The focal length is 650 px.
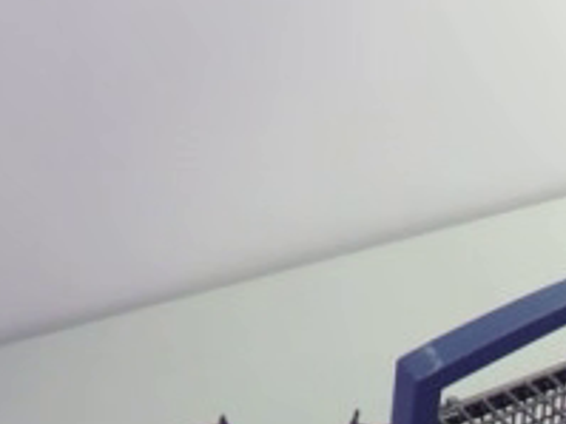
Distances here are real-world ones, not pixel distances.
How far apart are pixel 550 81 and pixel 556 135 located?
0.08 m

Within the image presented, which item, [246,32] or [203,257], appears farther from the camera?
[203,257]

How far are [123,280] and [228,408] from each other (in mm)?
262

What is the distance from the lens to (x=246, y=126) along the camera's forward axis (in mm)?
734

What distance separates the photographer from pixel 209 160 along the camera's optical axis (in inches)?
28.84

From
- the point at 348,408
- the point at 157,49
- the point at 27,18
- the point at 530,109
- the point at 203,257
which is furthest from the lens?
the point at 530,109

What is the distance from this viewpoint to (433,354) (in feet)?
0.71

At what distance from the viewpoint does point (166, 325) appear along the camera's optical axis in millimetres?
698

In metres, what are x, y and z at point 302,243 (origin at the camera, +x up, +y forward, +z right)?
(-0.039, 0.801, 0.025)

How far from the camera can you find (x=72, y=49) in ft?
2.13

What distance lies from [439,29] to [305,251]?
32.8 centimetres

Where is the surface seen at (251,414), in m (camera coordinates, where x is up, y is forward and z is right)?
(-0.171, 0.528, -0.027)

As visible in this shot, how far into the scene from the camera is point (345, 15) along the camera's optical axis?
73.0cm

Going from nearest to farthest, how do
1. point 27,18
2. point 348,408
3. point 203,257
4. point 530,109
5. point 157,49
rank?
point 348,408, point 27,18, point 157,49, point 203,257, point 530,109

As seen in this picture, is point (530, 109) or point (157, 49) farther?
point (530, 109)

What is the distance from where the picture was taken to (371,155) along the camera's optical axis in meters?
0.79

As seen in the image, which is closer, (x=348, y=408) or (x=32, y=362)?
(x=348, y=408)

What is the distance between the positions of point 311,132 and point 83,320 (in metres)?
0.35

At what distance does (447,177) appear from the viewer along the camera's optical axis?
839 millimetres

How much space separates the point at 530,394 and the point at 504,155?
592mm

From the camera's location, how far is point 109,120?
683 millimetres

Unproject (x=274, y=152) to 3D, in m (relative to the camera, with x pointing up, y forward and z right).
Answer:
(0.070, 0.754, -0.010)

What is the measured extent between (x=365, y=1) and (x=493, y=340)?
1.954ft
